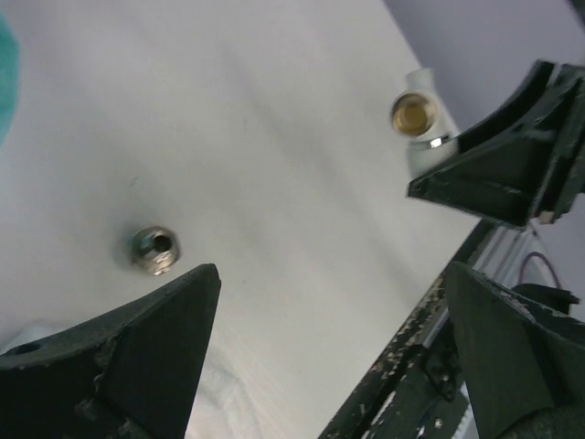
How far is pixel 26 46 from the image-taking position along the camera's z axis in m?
0.357

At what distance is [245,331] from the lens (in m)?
0.386

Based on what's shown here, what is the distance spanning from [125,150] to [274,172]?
150 mm

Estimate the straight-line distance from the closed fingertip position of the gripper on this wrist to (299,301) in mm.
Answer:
283

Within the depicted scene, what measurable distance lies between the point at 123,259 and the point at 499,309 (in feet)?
1.054

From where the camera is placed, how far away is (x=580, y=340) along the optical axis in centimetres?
7.0

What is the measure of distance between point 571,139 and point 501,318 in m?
0.176

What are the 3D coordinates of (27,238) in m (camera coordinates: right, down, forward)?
(-0.200, 0.014, 0.322)

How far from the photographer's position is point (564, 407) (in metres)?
0.066

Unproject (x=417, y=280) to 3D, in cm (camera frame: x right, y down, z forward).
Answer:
(17.0, 8.3, 52.0)

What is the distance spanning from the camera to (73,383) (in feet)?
0.233

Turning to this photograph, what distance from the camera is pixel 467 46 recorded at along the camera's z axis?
620 mm

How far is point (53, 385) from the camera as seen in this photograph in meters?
0.066

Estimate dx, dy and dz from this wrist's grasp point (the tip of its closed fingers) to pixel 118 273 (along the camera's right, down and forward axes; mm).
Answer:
(-159, 26, 198)

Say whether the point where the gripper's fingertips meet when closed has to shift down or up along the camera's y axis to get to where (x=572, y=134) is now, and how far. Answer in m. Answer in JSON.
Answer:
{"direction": "up", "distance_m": 0.068}

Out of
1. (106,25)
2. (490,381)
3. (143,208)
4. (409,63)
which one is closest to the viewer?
(490,381)

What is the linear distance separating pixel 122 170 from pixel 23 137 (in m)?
0.074

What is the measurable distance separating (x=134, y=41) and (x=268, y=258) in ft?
0.824

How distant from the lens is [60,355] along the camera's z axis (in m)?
0.072

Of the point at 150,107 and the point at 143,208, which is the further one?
the point at 150,107

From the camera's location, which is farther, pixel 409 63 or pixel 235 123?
pixel 409 63

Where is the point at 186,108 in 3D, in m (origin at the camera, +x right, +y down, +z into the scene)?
(-0.106, -0.112, 0.414)

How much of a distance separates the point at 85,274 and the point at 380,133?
15.69 inches

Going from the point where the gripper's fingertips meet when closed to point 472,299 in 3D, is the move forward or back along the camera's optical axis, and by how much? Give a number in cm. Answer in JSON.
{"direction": "back", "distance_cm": 3.5}

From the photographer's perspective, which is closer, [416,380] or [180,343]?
[180,343]

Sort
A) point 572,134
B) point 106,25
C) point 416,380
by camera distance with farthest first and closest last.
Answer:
point 416,380, point 106,25, point 572,134

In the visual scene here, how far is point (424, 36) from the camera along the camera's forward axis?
2.168 ft
